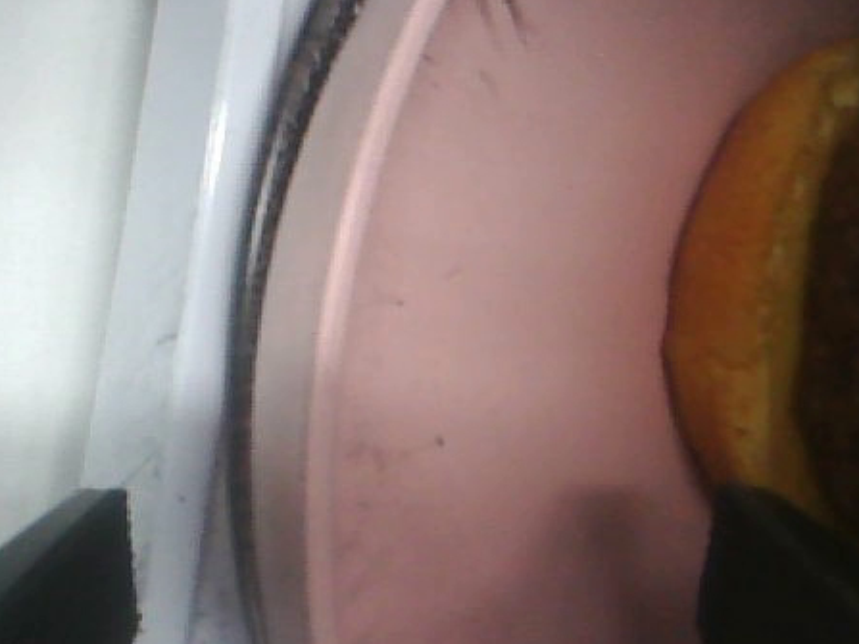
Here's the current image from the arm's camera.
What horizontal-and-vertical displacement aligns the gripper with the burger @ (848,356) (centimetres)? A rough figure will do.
7 cm to the right; 1 cm up
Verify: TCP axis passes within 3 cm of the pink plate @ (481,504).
yes
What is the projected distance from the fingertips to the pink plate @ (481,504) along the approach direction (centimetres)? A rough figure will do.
3 cm
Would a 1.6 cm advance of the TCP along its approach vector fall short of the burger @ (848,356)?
yes
